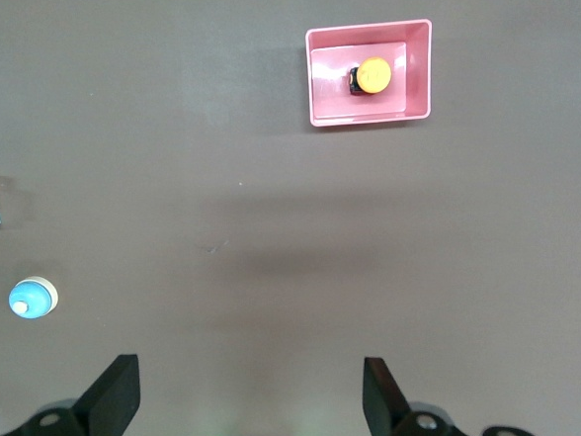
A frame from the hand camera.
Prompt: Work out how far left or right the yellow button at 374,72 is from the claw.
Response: 12.2 cm right

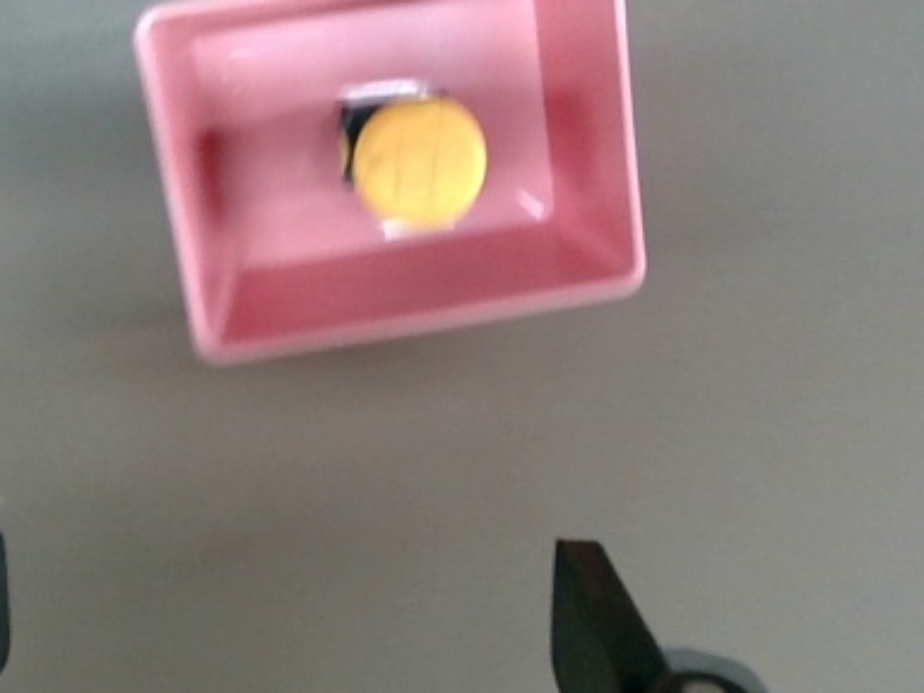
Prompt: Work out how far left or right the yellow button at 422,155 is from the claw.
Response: 3.3 cm right

